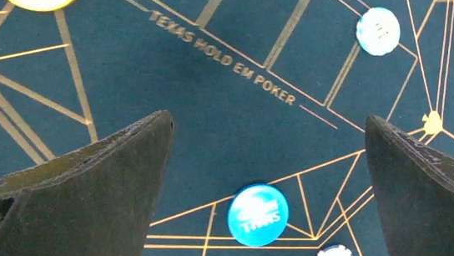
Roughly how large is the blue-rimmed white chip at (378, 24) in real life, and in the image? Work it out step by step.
True size ≈ 4.4 cm
Edges: (378, 7), (378, 55)
Size in the image = 55 − 7 = 48 px
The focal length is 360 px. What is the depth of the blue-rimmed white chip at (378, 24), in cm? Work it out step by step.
Depth = focal length × true size / size in the image = 360 × 4.4 / 48 = 33.0 cm
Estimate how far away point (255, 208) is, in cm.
29.0
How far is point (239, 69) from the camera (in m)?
0.293
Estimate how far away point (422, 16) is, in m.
0.347
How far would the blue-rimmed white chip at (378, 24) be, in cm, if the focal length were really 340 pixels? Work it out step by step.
Depth = focal length × true size / size in the image = 340 × 4.4 / 48 = 31.2 cm
